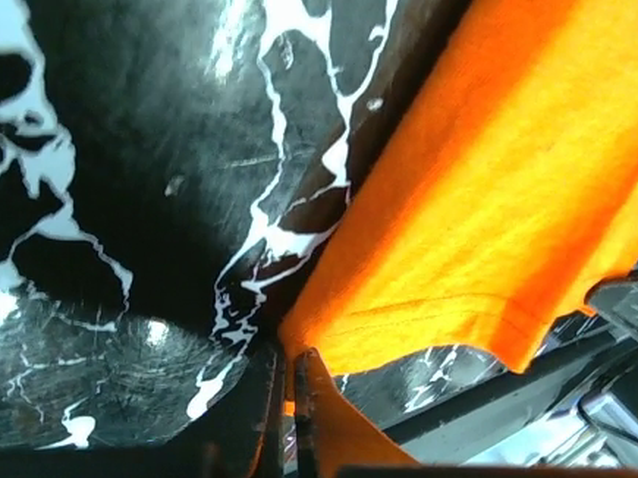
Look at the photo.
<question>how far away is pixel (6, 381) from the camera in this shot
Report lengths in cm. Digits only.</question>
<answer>10.1</answer>
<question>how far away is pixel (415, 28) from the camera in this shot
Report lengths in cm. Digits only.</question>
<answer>9.8</answer>
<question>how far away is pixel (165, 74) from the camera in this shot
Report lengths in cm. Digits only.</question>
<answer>7.7</answer>
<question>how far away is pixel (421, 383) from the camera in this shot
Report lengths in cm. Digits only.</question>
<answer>25.0</answer>
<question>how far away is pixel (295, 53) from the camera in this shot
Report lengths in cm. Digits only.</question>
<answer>8.7</answer>
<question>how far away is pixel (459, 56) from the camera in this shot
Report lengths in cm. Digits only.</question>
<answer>10.3</answer>
